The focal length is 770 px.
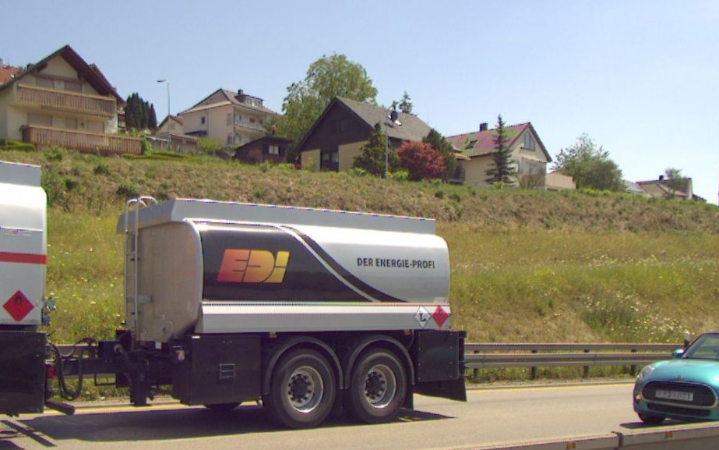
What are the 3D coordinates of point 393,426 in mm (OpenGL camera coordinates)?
(451, -2548, -10131)

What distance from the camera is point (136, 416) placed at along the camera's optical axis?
394 inches

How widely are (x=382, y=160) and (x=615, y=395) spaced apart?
5301 centimetres

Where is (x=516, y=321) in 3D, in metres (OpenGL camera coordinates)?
(5.04, -3.09, -26.10)

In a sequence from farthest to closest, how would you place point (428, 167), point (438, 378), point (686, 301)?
point (428, 167) > point (686, 301) > point (438, 378)

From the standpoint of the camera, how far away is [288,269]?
1012 cm

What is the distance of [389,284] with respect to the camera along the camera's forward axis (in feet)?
36.5

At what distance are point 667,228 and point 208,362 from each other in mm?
57292

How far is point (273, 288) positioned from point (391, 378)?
2446 millimetres

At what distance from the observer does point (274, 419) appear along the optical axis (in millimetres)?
10184

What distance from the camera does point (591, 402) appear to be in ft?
45.1

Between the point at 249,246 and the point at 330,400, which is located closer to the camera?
the point at 249,246

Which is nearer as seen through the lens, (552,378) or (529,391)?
(529,391)

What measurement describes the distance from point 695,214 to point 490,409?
62806 mm

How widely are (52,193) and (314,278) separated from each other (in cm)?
383

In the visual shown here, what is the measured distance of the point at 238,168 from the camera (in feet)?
154

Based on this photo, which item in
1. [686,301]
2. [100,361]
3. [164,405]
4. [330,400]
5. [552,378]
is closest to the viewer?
[100,361]

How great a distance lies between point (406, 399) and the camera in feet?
36.9

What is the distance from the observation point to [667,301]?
34.3m

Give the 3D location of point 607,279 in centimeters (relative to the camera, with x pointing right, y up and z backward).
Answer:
(912, -206, -3058)

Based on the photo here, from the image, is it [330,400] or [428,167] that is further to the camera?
[428,167]

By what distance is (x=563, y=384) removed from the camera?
56.5ft

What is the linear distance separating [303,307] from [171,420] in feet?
7.48
